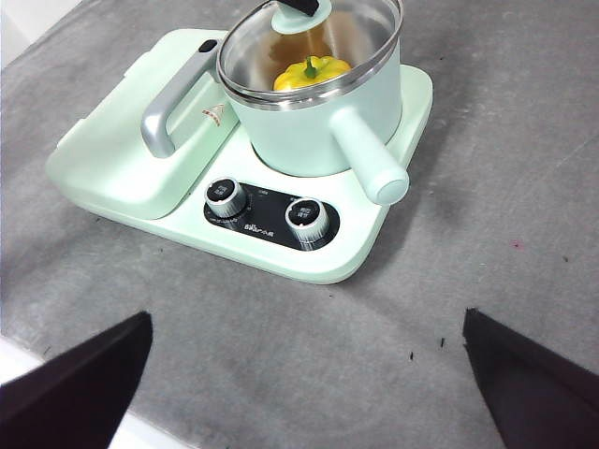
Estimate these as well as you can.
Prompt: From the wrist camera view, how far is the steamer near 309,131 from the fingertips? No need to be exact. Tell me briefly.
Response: Straight-line range from the fingertips to the steamer near 309,131: 24 cm.

